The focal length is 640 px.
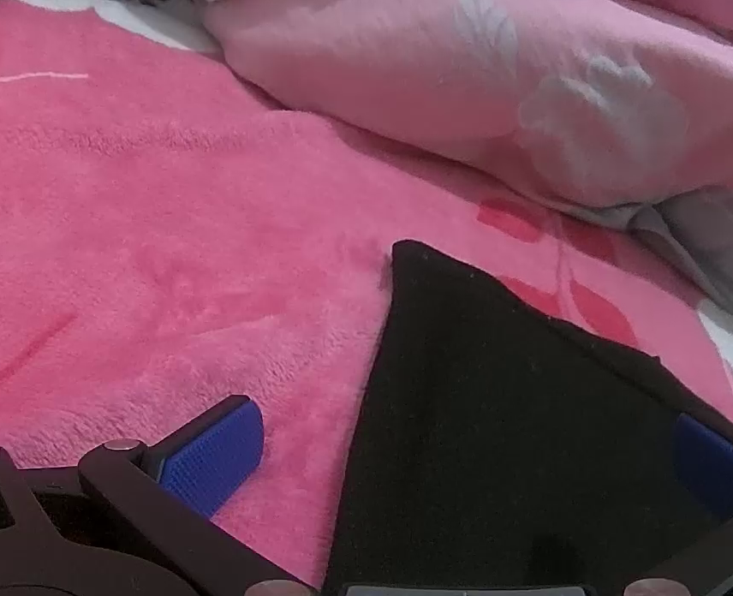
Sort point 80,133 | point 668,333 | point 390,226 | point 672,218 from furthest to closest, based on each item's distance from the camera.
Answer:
1. point 672,218
2. point 668,333
3. point 390,226
4. point 80,133

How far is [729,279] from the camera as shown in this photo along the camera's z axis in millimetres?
406

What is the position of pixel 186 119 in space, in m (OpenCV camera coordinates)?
(-0.076, -0.072, 0.255)

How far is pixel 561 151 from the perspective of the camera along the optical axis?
34.1 cm

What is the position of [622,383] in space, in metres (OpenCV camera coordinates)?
(0.102, 0.035, 0.244)

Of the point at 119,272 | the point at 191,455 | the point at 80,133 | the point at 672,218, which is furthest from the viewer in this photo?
the point at 672,218

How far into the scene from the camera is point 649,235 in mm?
417

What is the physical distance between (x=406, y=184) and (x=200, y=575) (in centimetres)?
26.2

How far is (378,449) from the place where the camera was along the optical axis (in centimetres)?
16.3

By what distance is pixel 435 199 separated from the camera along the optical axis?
322mm

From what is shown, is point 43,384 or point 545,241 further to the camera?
point 545,241

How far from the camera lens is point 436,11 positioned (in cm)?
29.0

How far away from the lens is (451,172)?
355mm

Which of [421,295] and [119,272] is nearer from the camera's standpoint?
[119,272]

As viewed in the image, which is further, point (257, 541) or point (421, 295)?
point (421, 295)

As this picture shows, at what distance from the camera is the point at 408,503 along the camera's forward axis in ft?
0.502

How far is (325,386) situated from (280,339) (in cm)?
1.9

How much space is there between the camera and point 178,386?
14.9 cm

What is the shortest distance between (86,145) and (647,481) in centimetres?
22.5

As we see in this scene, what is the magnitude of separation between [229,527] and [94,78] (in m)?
0.202

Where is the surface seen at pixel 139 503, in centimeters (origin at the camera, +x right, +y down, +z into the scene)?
(-3.3, 2.9, 8.5)

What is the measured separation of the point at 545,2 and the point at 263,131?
0.153 meters

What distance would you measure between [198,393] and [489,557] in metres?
0.081
